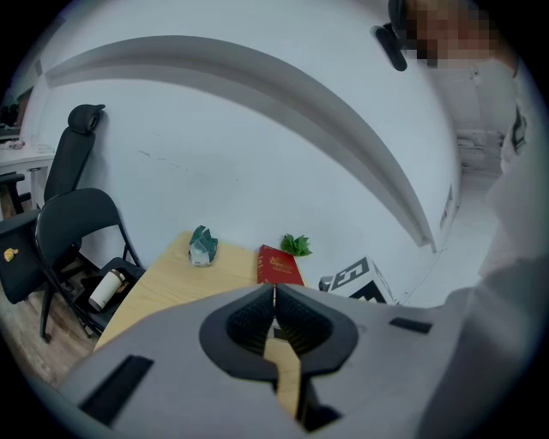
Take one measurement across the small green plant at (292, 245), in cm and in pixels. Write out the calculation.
Actual size ≈ 14.9 cm
Edges: (281, 244), (308, 247)
Size in the image = sqrt((308 - 281)^2 + (247 - 244)^2) = 27 px
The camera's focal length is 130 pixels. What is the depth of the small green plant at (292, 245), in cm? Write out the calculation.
Depth = focal length * actual size / size in the image = 130 * 14.9 / 27 = 71.7 cm
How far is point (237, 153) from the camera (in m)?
0.49
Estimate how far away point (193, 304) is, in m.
0.06
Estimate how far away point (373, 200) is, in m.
0.72
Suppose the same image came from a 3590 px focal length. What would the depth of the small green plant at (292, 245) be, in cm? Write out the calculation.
Depth = focal length * actual size / size in the image = 3590 * 14.9 / 27 = 1981.1 cm
